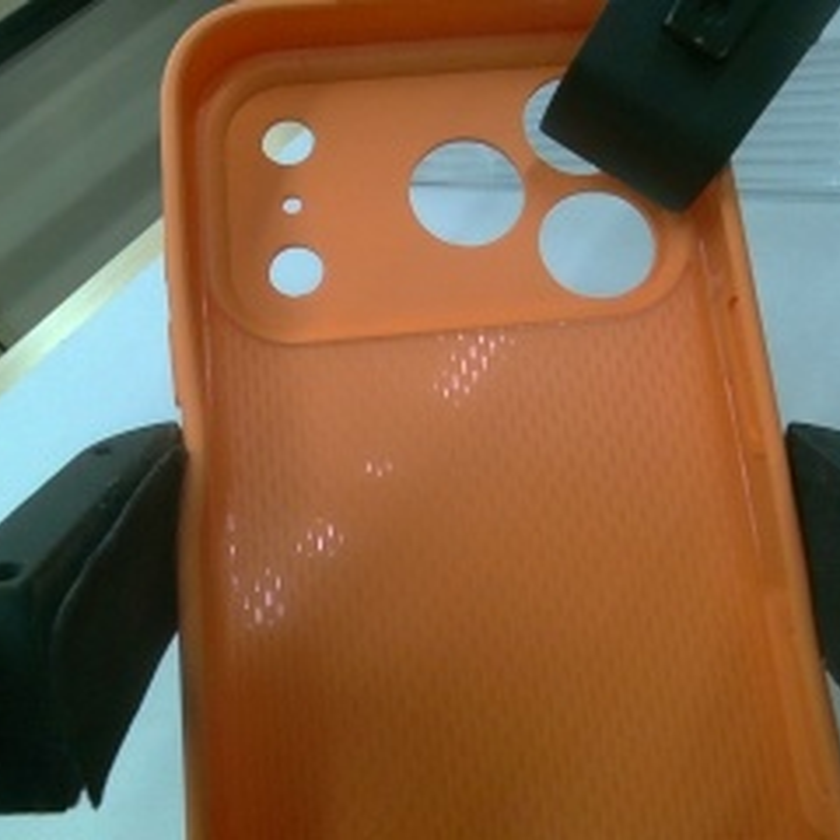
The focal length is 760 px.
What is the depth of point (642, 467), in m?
0.092
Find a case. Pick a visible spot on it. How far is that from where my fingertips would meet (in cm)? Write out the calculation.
Where the fingertips would meet: pixel (472, 471), depth ≈ 11.4 cm
Case: pixel (495, 638), depth ≈ 8.9 cm
Ahead = object depth − fingertip depth = 8.9 − 11.4 = -2.5 cm
Right of the fingertips ≈ 0.1 cm
Down from the fingertips ≈ 1.8 cm
Distance = √(ahead² + right² + down²) = √((-2.5)² + 0.1² + 1.8²) = 3.1 cm
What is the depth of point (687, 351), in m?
0.094
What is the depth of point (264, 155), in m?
0.100
